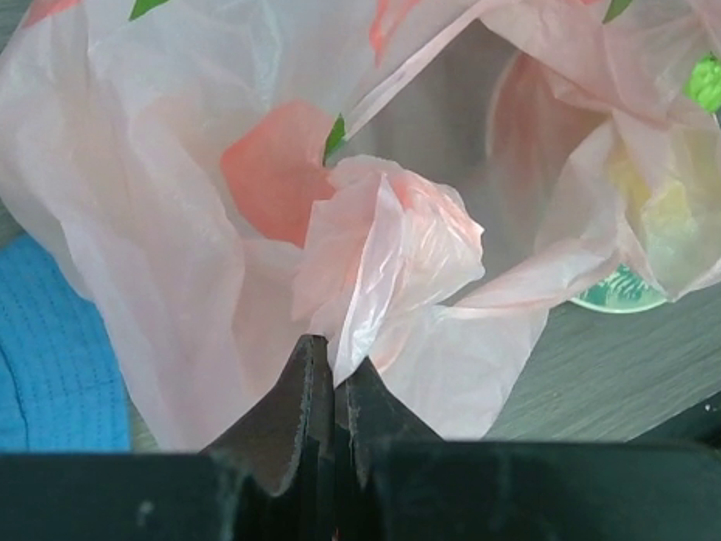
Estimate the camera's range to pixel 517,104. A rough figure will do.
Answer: 42 centimeters
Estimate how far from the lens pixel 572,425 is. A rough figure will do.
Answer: 44 centimeters
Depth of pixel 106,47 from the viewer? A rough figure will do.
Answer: 23 centimeters
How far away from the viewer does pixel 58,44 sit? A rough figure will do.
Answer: 23 centimeters
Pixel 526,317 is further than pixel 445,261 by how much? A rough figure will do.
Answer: 7 centimeters
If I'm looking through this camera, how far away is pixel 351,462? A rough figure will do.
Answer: 8 centimeters
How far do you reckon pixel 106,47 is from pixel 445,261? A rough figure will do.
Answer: 16 centimeters
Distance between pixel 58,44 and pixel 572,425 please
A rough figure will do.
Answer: 39 centimeters
